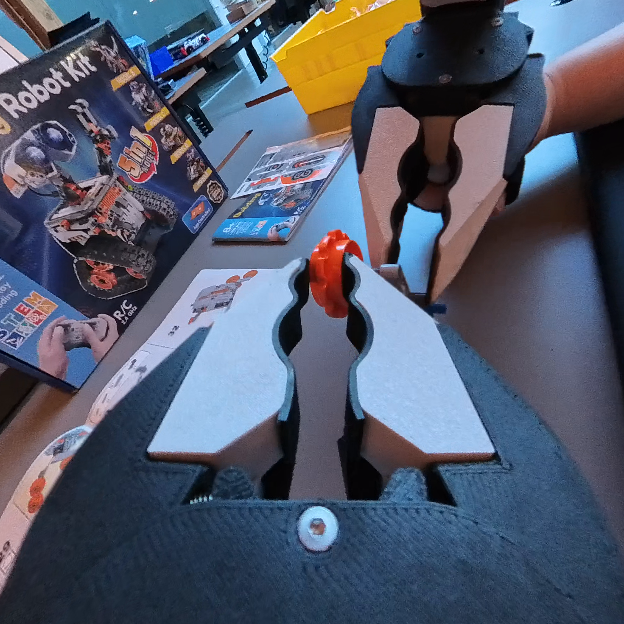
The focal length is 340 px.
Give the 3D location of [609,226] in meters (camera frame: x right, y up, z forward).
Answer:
(0.170, 0.050, 0.183)

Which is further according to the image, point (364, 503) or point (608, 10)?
point (608, 10)

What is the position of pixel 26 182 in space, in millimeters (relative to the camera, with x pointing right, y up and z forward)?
(-249, 117, 307)

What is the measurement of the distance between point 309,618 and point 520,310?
0.199 meters

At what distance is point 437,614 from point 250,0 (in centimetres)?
353.0

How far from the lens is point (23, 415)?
373mm

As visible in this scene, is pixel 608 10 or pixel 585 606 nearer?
pixel 585 606

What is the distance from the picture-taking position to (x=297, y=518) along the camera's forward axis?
54mm

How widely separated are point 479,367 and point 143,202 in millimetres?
413

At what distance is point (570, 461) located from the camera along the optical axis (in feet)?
0.203

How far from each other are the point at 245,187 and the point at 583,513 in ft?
1.672

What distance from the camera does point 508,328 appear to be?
193mm

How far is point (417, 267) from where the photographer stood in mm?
251

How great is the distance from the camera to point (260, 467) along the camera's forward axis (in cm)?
7.6

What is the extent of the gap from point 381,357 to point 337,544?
0.043 meters

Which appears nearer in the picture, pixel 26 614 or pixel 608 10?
pixel 26 614

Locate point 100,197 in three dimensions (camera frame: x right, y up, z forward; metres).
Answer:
(-0.216, 0.120, 0.357)

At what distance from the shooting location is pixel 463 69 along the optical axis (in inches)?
6.35

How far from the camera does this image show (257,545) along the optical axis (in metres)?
0.051

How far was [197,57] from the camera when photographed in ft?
6.746

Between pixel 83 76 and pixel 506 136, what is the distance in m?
0.398
